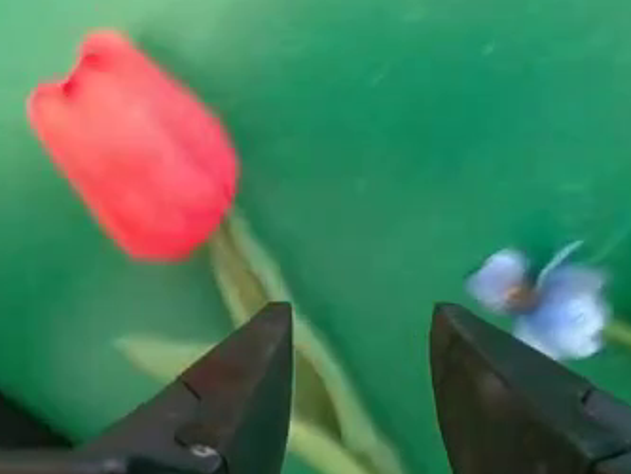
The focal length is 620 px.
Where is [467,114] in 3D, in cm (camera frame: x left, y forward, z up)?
(-4.1, 16.7, 3.3)

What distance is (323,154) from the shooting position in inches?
6.67

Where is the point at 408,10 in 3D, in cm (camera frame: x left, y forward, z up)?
(-2.3, 15.6, 5.8)

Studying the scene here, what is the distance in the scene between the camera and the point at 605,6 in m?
0.16

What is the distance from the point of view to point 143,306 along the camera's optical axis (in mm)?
185

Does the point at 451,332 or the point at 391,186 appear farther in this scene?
the point at 391,186

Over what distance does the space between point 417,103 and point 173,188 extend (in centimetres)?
7.1

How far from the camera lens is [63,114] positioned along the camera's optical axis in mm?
132

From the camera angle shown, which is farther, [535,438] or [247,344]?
[247,344]

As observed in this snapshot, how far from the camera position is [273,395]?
0.264 ft

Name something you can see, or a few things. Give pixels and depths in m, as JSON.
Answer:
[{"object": "red tulip", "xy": [133, 145], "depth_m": 0.132}]

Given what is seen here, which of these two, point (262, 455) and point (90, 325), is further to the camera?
point (90, 325)

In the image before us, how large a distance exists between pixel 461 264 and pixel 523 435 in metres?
0.12

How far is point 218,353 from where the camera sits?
3.22 inches

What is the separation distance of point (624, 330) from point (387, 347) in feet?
0.23

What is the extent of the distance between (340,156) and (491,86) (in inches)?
1.74

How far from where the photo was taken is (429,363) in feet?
0.27

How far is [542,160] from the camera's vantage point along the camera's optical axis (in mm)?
173
